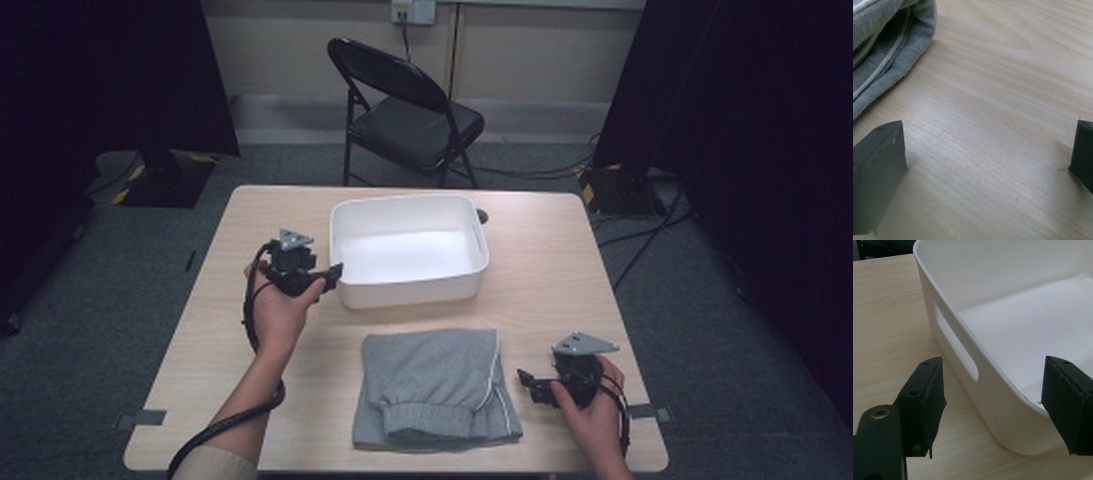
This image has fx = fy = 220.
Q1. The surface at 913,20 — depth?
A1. 13.5 centimetres, roughly.

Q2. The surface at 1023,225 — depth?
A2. 9.3 centimetres, roughly.

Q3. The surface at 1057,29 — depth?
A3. 15.0 centimetres, roughly.

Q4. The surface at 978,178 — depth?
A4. 10.2 centimetres, roughly.

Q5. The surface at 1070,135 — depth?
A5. 11.2 centimetres, roughly.

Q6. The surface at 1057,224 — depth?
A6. 9.3 centimetres, roughly.

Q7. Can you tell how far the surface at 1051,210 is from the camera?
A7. That's 9.5 centimetres.

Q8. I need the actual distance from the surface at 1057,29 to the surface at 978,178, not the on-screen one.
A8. ~11.4 centimetres

